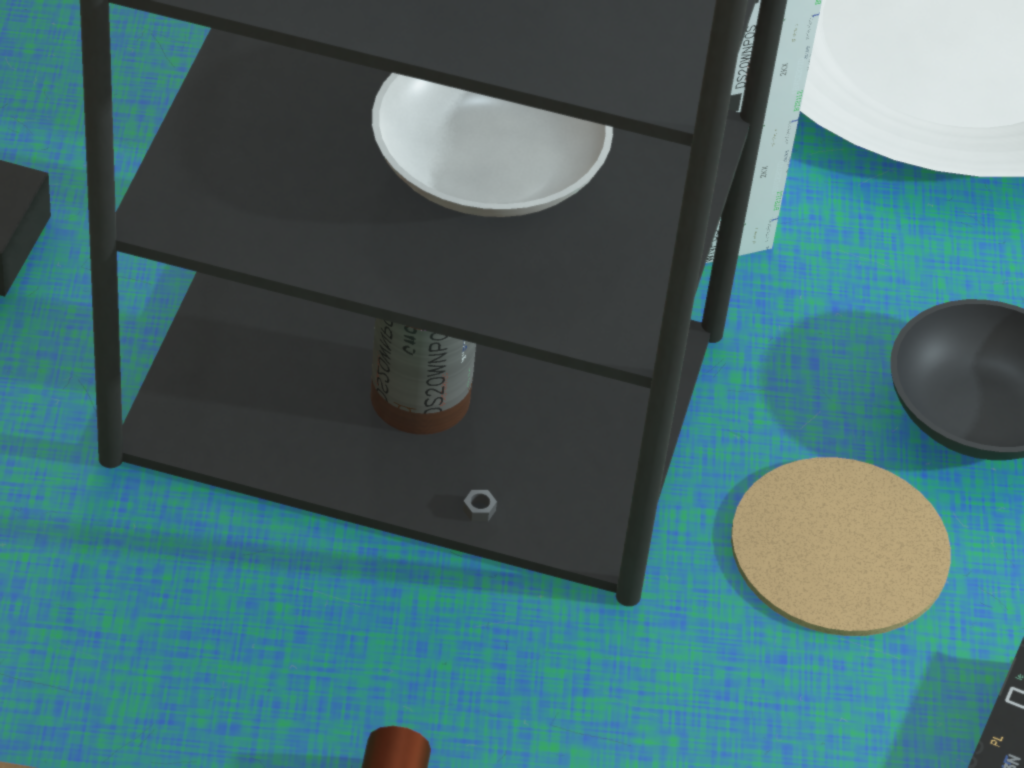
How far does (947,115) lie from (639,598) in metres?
0.36

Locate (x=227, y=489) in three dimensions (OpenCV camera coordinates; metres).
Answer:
(-0.128, 0.047, 1.365)

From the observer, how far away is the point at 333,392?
1399mm

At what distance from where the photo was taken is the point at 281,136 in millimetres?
1310

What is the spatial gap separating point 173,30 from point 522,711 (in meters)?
0.45

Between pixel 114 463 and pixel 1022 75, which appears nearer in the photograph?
pixel 114 463

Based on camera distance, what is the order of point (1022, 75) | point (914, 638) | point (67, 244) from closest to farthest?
point (914, 638), point (67, 244), point (1022, 75)

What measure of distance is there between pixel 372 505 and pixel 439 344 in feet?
0.26

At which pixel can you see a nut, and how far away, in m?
(482, 499), 1.361 m

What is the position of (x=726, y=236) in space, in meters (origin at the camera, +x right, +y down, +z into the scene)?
(0.098, -0.068, 1.392)

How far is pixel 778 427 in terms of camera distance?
141.5 centimetres

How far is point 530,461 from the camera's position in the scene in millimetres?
1381

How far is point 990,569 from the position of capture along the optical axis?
1.37 meters

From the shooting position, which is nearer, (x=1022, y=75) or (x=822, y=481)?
(x=822, y=481)

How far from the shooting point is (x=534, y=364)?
1420 millimetres

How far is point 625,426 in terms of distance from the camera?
1.40 meters

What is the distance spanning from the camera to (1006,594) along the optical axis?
4.462ft

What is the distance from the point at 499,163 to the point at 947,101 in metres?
0.35
